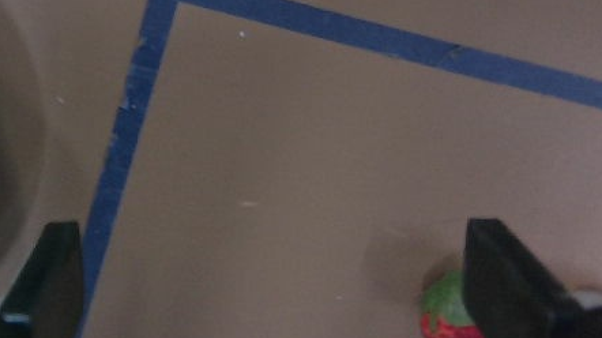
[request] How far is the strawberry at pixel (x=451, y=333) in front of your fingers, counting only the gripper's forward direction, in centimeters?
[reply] Ignoring sideways offset, the strawberry at pixel (x=451, y=333) is ahead of the fingertips along the tool axis by 6.0 cm.
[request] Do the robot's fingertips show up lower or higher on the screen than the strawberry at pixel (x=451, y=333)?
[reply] The robot's fingertips are higher in the frame.
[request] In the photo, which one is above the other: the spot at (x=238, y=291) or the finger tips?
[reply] The finger tips appear above the spot at (x=238, y=291) in the photo.
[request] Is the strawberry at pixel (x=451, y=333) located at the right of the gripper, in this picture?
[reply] Yes
